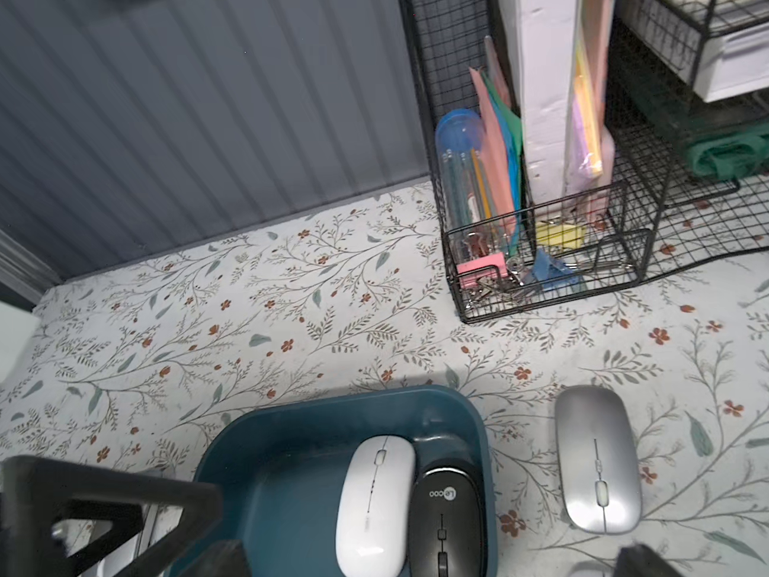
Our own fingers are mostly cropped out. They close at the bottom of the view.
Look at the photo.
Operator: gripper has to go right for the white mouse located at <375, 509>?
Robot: nope
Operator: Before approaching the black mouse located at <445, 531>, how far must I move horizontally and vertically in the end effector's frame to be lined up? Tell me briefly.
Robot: Move 0.006 meters right and 0.160 meters down.
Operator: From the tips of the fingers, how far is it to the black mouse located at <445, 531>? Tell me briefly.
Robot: The gap is 0.212 meters.
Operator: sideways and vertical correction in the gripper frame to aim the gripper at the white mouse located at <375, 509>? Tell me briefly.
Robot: Shift 0.047 meters left and 0.161 meters down.
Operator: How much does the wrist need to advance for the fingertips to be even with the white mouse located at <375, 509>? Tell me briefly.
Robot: About 0.159 meters, forward only.
